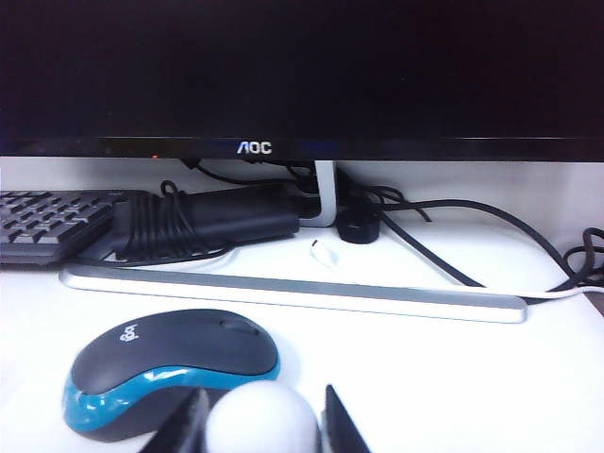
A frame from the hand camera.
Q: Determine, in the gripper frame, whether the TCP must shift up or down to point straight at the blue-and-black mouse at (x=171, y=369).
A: down
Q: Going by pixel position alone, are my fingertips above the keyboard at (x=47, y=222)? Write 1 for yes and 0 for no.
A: 0
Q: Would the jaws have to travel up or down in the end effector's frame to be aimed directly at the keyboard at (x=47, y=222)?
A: down
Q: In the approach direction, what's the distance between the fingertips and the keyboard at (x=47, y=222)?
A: about 22.5 cm
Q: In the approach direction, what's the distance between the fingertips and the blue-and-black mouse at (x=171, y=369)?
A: about 5.8 cm
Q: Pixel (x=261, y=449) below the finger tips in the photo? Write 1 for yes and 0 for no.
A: 1
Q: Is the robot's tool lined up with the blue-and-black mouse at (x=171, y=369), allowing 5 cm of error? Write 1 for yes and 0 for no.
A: 0
